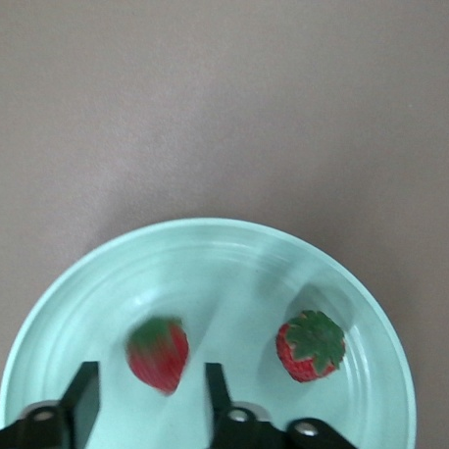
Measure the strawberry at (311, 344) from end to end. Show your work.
Real size ≈ 3.2 cm
Endpoints: (284, 364), (338, 326)
Size in pixels = √((338 - 284)² + (364 - 326)²) = 66 px
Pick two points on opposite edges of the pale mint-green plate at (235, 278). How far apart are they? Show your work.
Real size ≈ 18.1 cm
Endpoints: (14, 344), (400, 344)
Size in pixels = 400 - 14 = 386 px
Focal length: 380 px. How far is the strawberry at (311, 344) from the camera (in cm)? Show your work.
Depth = focal length · real size / size in pixels = 380 · 3.2 / 66 = 18.4 cm
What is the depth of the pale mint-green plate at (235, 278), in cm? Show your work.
Depth = focal length · real size / size in pixels = 380 · 18.1 / 386 = 17.8 cm
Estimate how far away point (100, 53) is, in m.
0.20
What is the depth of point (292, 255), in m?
0.18
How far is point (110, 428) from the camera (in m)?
0.20
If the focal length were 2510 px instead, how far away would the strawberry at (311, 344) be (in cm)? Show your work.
Depth = focal length · real size / size in pixels = 2510 · 3.2 / 66 = 121.7 cm
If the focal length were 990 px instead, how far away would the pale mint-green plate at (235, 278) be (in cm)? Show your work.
Depth = focal length · real size / size in pixels = 990 · 18.1 / 386 = 46.4 cm
